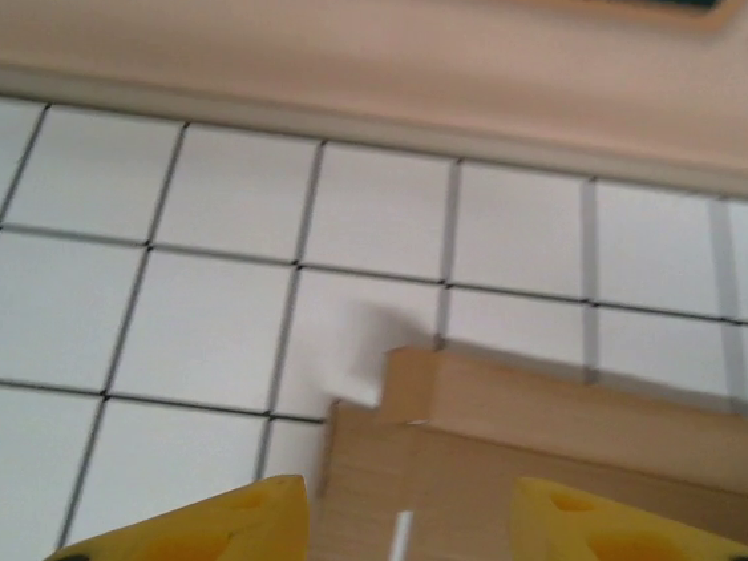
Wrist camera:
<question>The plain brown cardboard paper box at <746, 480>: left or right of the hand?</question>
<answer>Right.</answer>
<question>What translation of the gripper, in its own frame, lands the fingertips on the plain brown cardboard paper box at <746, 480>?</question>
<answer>Right 21.3 cm, down 16.7 cm and forward 17.6 cm.</answer>
